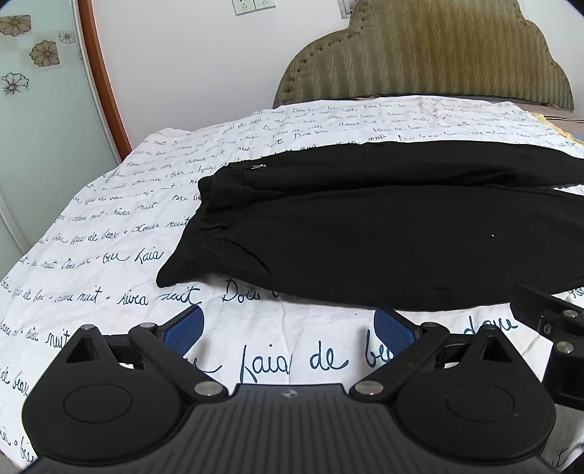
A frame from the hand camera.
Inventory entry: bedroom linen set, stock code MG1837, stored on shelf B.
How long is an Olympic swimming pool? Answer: 50 metres
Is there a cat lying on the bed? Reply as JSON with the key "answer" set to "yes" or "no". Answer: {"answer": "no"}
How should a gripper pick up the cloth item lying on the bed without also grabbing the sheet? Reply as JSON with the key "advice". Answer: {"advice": "Pinch a raised fold or edge of the cloth item lightly, then lift slowly and check that the sheet stays behind."}
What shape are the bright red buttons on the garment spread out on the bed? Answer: The garment is plain black and shows no bright red buttons.
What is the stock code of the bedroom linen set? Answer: The stock code of the bedroom linen set is MG1837.
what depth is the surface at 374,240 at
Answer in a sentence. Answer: Along the camera's viewing axis, the surface at 374,240 is 9.1 in out.
